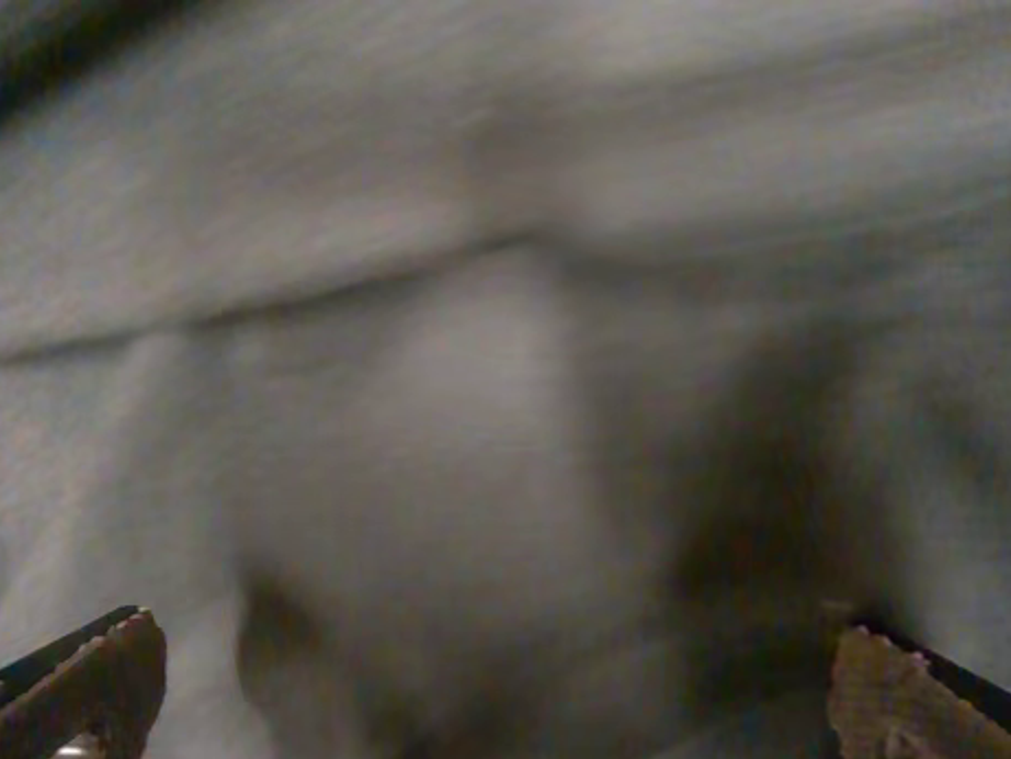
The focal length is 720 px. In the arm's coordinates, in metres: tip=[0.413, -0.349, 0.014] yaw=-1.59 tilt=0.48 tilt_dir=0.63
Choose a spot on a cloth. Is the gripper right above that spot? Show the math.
Cloth: pixel (310, 347)
Spot straight below the gripper: (527, 611)
Error right in the image ≈ -0.036 m
Error up in the image ≈ 0.039 m
Image right, in the arm's axes = (cos(yaw), sin(yaw)) = (cos(-1.59), sin(-1.59)) = (-0.019, -1.000)
Image up, in the arm's axes = (-sin(yaw), cos(yaw)) = (1.000, -0.019)
Move = error right × image right + error up × image up = -0.036 × (-0.019, -1.000) + 0.039 × (1.000, -0.019) = (0.040, 0.035) m
New position = tip + move = (0.413, -0.349) + (0.040, 0.035) = (0.453, -0.314) m
Length of the move = √(0.040² + 0.035²) = 0.053 m
Lined up (within 0.02 m)? 0.053 ≥ 0.02, so no
